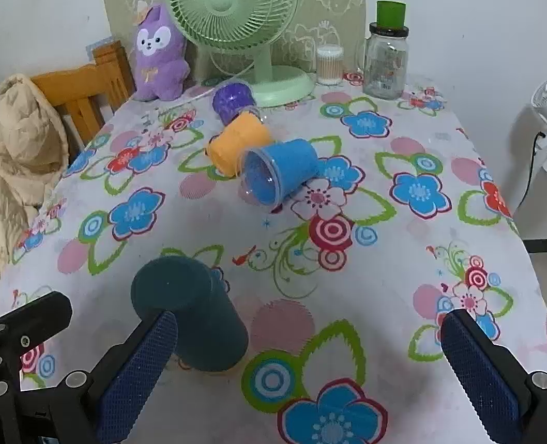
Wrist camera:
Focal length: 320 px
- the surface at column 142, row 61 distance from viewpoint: 59 cm.
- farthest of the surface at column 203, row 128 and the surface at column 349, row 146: The surface at column 203, row 128.
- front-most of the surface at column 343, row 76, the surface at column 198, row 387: The surface at column 198, row 387.
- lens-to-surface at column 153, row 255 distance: 35 cm.
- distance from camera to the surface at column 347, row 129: 49 cm.
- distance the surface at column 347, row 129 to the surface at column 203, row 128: 25 cm.
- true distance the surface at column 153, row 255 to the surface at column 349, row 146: 31 cm.
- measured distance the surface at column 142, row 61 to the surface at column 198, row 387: 63 cm.
